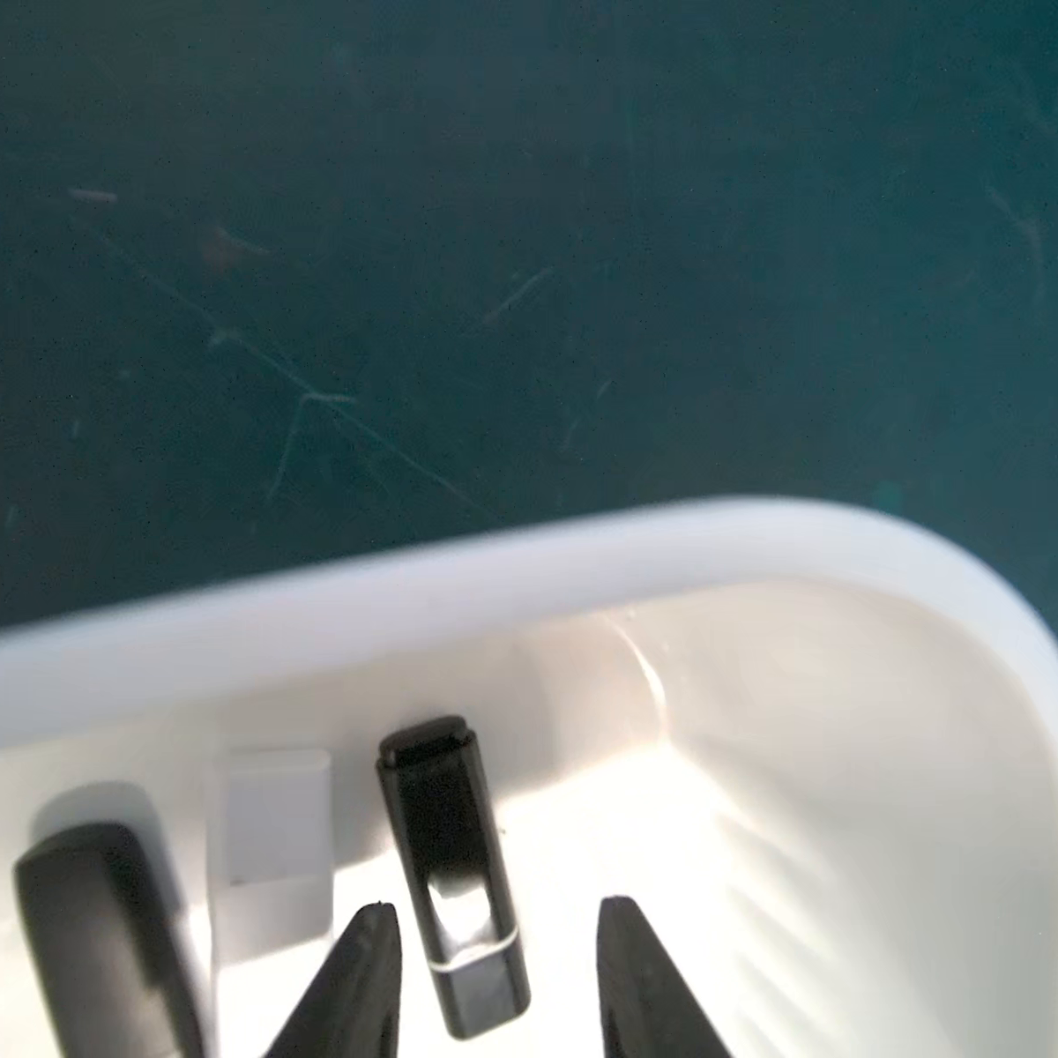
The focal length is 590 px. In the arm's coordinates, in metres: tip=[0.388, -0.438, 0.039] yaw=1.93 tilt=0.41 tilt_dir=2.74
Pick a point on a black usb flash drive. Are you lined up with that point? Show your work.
Black usb flash drive: at (449, 853)
Spot straight below the gripper: (487, 843)
Error right in the picture ≈ -0.008 m
Error up in the picture ≈ 0.000 m
Picture right, in the arm's axes = (cos(yaw), sin(yaw)) = (cos(1.93), sin(1.93)) = (-0.352, 0.936)
Picture up, in the arm's axes = (-sin(yaw), cos(yaw)) = (-0.936, -0.352)
Move = error right × picture right + error up × picture up = -0.008 × (-0.352, 0.936) + 0.000 × (-0.936, -0.352) = (0.003, -0.007) m
New position = tip + move = (0.388, -0.438) + (0.003, -0.007) = (0.391, -0.445) m
Distance to move = √(0.003² + (-0.007)²) = 0.008 m
Lined up (within 0.02 m)? 0.008 < 0.02, so yes
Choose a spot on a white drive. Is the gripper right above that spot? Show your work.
White drive: at (275, 825)
Spot straight below the gripper: (487, 843)
Error right in the picture ≈ -0.035 m
Error up in the picture ≈ 0.008 m
Picture right, in the arm's axes = (cos(yaw), sin(yaw)) = (cos(1.93), sin(1.93)) = (-0.352, 0.936)
Picture up, in the arm's axes = (-sin(yaw), cos(yaw)) = (-0.936, -0.352)
Move = error right × picture right + error up × picture up = -0.035 × (-0.352, 0.936) + 0.008 × (-0.936, -0.352) = (0.005, -0.036) m
New position = tip + move = (0.388, -0.438) + (0.005, -0.036) = (0.393, -0.474) m
Distance to move = √(0.005² + (-0.036)²) = 0.036 m
Lined up (within 0.02 m)? 0.036 ≥ 0.02, so no
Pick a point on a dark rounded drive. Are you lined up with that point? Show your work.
Dark rounded drive: at (86, 906)
Spot straight below the gripper: (487, 843)
Error right in the picture ≈ -0.063 m
Error up in the picture ≈ 0.001 m
Picture right, in the arm's axes = (cos(yaw), sin(yaw)) = (cos(1.93), sin(1.93)) = (-0.352, 0.936)
Picture up, in the arm's axes = (-sin(yaw), cos(yaw)) = (-0.936, -0.352)
Move = error right × picture right + error up × picture up = -0.063 × (-0.352, 0.936) + 0.001 × (-0.936, -0.352) = (0.021, -0.059) m
New position = tip + move = (0.388, -0.438) + (0.021, -0.059) = (0.409, -0.497) m
Distance to move = √(0.021² + (-0.059)²) = 0.063 m
Lined up (within 0.02 m)? 0.063 ≥ 0.02, so no
